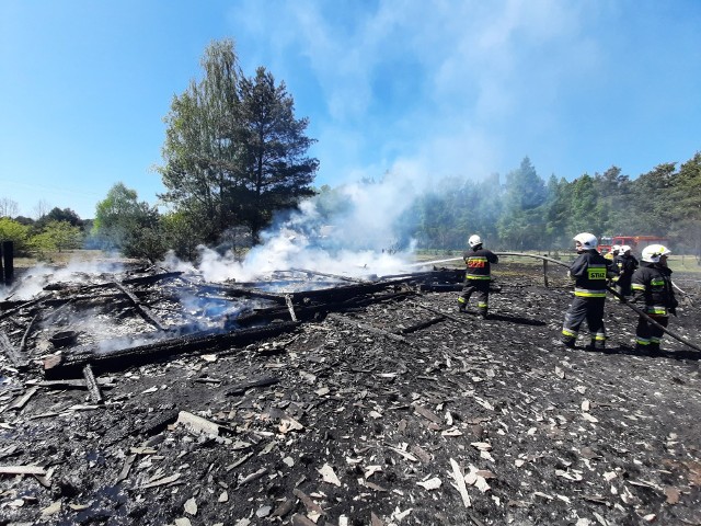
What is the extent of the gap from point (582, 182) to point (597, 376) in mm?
44015

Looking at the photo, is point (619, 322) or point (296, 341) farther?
point (619, 322)

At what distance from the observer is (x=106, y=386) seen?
14.7 ft

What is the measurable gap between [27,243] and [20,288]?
15.8 meters

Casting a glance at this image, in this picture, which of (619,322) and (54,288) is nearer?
(619,322)

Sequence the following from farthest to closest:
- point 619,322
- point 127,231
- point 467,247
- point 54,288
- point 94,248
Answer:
point 467,247 → point 94,248 → point 127,231 → point 54,288 → point 619,322

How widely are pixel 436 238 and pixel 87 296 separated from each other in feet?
135

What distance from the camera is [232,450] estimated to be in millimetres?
3184

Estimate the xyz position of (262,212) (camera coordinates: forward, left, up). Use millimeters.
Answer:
(20031, 5290, 3056)

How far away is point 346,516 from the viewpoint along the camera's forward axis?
2.50 meters

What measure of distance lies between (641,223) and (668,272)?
46.6 m

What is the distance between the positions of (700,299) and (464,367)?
416 inches

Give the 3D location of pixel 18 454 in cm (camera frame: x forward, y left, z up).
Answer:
(317, 315, -181)

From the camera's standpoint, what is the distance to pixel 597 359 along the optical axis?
18.6 feet

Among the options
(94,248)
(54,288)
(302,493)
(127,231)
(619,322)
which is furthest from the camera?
(94,248)

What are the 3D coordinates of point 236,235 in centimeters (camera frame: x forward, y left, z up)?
(2094, 718, 175)

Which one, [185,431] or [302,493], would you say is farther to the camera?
[185,431]

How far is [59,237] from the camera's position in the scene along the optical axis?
24797mm

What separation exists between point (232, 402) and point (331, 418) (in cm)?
126

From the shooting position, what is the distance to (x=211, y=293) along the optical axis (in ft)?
30.8

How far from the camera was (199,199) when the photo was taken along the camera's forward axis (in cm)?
2189

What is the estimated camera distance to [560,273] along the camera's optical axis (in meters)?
18.5

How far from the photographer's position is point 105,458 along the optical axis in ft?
10.2
